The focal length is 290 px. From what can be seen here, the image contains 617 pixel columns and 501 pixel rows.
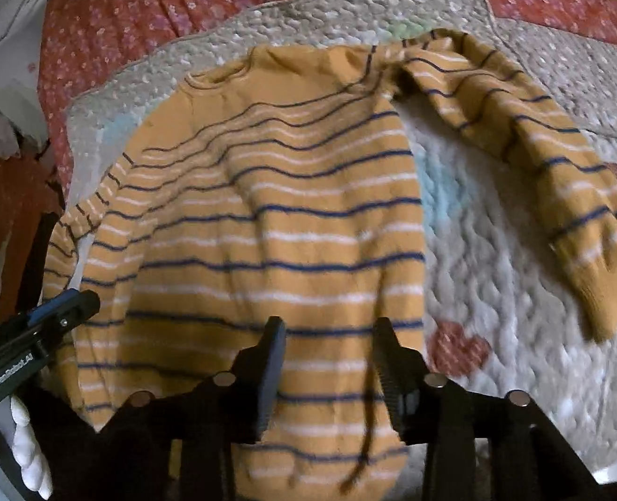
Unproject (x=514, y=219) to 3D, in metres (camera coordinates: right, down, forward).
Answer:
(0.140, -0.021, 0.161)

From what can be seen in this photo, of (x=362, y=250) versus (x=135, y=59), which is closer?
(x=362, y=250)

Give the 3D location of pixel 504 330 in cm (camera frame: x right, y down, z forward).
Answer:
(12.1, 5.1, 14.6)

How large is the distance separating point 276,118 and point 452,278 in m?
0.23

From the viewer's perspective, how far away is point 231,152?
0.26 m

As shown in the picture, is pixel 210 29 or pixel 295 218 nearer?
pixel 295 218

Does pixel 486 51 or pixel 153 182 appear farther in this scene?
pixel 153 182

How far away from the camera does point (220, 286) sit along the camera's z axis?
193 millimetres

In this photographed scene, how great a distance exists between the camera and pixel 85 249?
327mm

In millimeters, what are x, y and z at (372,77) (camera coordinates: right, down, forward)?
(65, -184, 264)

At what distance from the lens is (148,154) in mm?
338

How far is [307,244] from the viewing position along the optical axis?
7.70 inches

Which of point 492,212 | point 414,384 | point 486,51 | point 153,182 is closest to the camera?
point 414,384

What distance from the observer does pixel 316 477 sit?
13.6 centimetres

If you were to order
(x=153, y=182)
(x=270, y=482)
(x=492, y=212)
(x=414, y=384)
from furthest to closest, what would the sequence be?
(x=153, y=182) > (x=492, y=212) > (x=270, y=482) > (x=414, y=384)

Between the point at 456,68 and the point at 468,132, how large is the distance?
0.10 meters

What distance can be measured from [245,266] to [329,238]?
0.199ft

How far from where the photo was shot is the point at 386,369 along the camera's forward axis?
90mm

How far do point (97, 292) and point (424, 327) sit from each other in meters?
0.30

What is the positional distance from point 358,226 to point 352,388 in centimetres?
10.8

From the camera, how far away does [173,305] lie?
0.19 m

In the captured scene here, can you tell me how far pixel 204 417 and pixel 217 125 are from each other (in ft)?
1.11

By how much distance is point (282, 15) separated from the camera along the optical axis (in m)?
0.33
